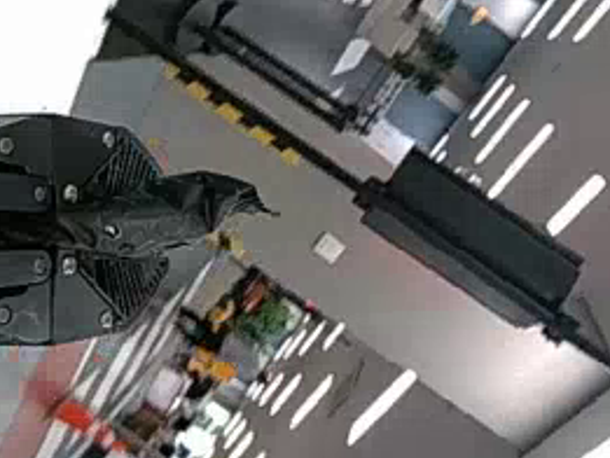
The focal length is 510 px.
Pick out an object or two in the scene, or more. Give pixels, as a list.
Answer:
- package (211, 199)

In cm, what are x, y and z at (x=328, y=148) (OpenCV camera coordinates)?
(11.7, -39.2, 245.8)

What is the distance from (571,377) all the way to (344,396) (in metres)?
4.13

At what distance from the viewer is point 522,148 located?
20.854 ft

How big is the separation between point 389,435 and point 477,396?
85.91 inches

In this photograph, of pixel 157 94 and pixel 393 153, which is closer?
pixel 157 94

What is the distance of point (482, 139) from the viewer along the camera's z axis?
348.47 inches

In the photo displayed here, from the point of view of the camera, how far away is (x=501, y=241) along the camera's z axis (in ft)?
5.36

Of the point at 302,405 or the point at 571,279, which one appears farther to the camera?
the point at 302,405

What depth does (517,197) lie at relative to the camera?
17.667 ft

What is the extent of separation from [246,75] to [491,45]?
10.52 meters

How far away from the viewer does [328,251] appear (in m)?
2.49

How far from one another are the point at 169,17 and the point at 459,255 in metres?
1.56

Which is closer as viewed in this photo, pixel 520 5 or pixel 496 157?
pixel 496 157

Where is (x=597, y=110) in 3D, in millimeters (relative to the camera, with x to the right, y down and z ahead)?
(2874, -1163, 4815)

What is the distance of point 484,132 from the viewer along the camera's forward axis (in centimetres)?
909.8

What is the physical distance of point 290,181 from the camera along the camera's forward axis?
2417mm

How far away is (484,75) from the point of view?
1157.2cm
